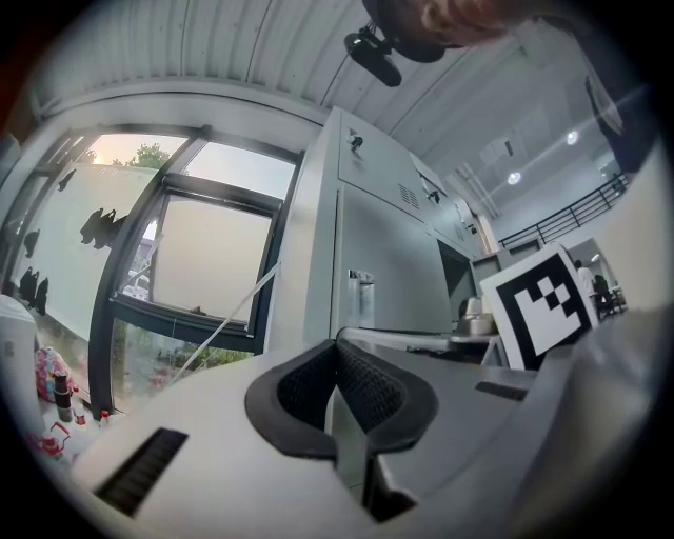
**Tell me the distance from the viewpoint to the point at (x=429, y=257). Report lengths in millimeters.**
320mm

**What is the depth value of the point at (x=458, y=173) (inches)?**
134.0in

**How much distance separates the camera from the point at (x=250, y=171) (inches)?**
42.5in

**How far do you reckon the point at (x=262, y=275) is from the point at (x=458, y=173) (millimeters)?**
5315mm

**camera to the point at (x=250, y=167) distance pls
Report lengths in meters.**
1.090m

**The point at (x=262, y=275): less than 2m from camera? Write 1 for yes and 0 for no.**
1

